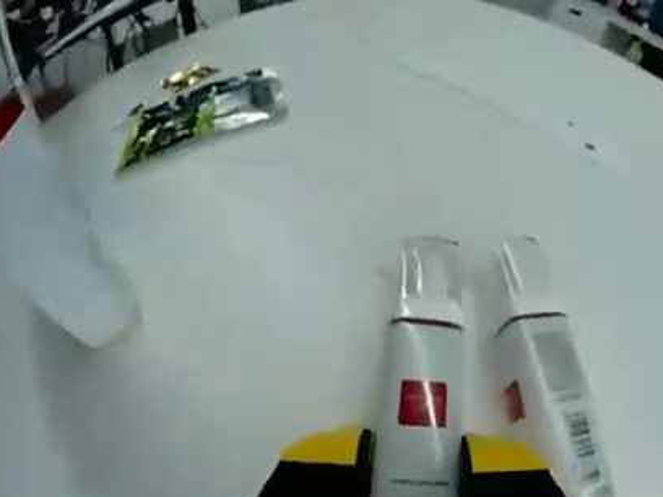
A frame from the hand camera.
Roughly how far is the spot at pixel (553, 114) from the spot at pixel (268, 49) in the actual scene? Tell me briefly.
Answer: roughly 13.8 inches
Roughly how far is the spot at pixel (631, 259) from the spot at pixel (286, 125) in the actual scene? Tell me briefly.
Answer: roughly 10.3 inches
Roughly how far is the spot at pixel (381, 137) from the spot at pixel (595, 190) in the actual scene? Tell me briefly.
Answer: roughly 6.4 inches
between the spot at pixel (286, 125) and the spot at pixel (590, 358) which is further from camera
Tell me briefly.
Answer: I'd go with the spot at pixel (286, 125).
